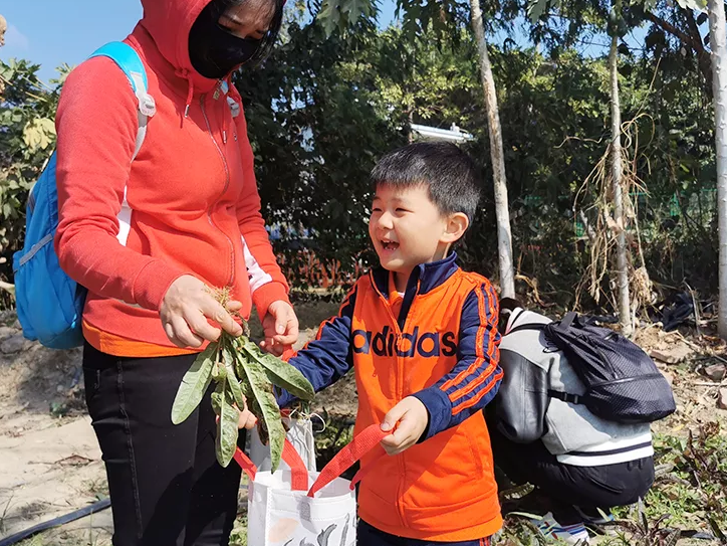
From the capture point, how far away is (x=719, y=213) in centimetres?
498

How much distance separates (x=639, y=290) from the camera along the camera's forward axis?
4.90 metres

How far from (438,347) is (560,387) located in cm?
103

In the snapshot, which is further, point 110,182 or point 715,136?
point 715,136

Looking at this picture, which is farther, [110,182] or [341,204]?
[341,204]

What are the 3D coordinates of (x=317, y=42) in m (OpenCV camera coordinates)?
(-0.41, -2.04, 6.51)

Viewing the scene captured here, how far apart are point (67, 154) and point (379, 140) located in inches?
204

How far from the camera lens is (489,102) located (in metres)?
4.77

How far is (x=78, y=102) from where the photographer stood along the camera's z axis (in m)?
1.49

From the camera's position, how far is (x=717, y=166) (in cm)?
504

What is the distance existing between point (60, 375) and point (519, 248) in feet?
12.9

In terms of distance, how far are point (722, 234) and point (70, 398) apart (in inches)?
193

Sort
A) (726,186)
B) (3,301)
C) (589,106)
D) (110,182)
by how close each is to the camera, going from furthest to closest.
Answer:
(3,301) → (589,106) → (726,186) → (110,182)

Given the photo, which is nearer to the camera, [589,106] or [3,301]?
[589,106]

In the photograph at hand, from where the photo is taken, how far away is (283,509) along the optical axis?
145cm

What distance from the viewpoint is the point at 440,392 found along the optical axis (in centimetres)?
158

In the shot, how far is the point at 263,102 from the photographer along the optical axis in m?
6.43

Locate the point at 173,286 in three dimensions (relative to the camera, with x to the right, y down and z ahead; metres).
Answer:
(-0.35, 0.02, 1.33)

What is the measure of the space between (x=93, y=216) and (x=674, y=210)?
214 inches

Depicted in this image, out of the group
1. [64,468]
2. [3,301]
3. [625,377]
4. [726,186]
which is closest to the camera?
[625,377]

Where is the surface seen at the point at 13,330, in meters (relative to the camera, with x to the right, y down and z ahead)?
(-3.15, 0.52, 6.52)

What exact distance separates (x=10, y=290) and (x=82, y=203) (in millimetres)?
6237

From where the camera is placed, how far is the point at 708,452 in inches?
141
